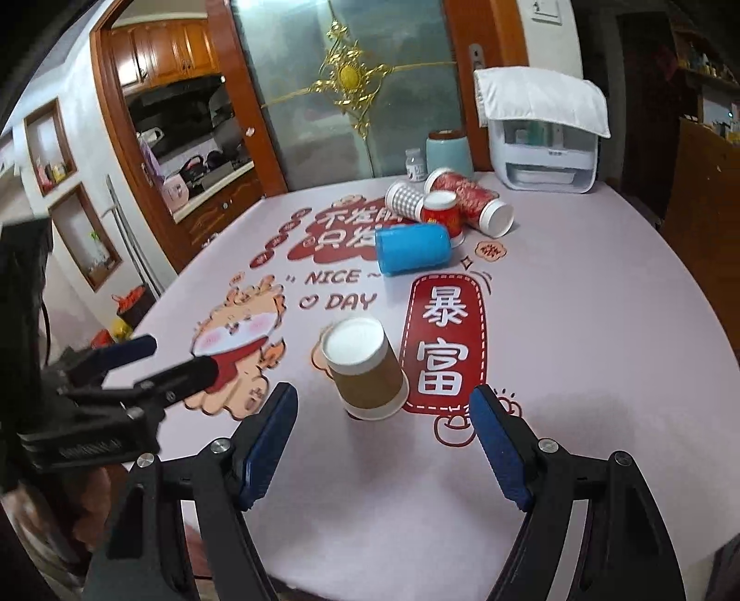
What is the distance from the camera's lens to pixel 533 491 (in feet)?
0.200

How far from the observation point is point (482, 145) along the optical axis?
0.644 m

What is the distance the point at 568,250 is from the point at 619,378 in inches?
9.65

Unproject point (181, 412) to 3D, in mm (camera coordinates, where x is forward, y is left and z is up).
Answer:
(308, 281, -132)

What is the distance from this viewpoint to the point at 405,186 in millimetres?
503

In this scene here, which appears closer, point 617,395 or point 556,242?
point 617,395

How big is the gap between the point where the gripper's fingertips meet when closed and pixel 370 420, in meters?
0.152

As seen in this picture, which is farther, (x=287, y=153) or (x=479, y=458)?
(x=287, y=153)

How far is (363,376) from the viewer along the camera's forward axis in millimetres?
224

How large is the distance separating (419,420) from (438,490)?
0.238 ft

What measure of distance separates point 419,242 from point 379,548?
36.1 cm

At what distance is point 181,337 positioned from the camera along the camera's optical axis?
426 mm

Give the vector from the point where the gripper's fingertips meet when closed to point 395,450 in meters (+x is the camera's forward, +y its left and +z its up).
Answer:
(0.111, -0.011, -0.085)

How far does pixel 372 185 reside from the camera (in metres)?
0.737

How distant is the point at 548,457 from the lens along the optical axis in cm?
6.9

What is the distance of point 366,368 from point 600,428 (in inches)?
9.25

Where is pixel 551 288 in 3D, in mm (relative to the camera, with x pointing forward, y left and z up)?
(340, -231, 40)

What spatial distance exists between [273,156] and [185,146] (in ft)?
5.645

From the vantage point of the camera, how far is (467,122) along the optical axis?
61.8cm

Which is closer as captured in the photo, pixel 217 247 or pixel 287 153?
pixel 217 247

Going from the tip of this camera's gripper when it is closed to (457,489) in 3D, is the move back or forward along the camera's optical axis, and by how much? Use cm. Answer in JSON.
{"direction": "forward", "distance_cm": 7.4}

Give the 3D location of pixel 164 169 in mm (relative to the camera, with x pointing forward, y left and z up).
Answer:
(1453, 1661, 1125)

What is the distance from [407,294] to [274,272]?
26.9 cm

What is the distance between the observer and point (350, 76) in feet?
1.906

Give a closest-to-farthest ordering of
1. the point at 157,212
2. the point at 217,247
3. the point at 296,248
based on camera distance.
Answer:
the point at 296,248 < the point at 217,247 < the point at 157,212

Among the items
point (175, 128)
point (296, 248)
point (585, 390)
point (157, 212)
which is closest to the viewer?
point (585, 390)

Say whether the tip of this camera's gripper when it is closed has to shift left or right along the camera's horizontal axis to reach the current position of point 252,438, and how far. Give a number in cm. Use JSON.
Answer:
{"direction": "left", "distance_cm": 4.3}
